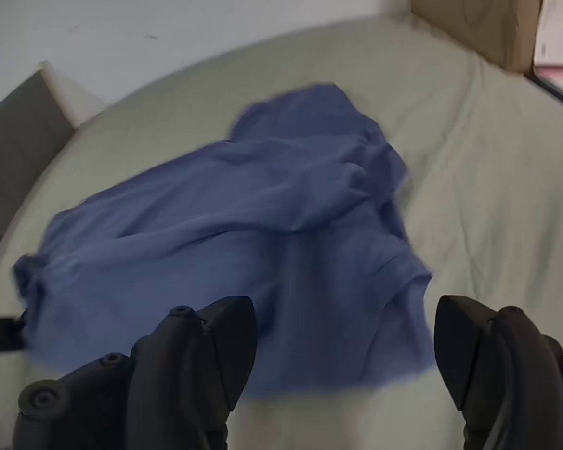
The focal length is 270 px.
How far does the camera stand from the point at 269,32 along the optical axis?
2.598ft

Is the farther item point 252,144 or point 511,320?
point 252,144

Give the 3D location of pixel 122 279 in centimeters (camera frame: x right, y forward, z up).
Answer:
(-18.8, 28.9, -6.7)

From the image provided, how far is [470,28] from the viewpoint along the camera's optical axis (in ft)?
1.198

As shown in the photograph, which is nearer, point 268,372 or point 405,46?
point 268,372

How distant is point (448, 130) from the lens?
10.34 inches

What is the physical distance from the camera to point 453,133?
0.257m

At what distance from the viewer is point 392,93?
0.346m

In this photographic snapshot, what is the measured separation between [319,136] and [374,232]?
0.144 m

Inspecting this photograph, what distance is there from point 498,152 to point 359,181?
16.2cm

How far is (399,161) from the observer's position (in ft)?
0.826

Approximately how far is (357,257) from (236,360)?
133mm

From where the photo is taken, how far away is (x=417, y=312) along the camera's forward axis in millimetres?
170

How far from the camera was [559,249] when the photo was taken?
141 mm

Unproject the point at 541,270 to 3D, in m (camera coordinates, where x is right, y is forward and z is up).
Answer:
(0.193, 0.142, -0.044)

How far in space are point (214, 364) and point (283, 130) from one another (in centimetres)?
29.7

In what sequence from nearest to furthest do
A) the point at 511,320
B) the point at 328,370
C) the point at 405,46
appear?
the point at 511,320 → the point at 328,370 → the point at 405,46

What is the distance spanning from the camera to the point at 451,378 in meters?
0.079

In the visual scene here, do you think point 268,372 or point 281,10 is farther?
point 281,10

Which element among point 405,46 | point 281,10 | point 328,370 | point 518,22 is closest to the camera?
point 328,370

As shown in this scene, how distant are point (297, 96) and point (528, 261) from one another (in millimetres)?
340

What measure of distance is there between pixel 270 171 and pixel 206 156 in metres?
0.127

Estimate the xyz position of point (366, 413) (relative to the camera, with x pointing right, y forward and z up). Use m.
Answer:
(0.046, 0.146, -0.124)
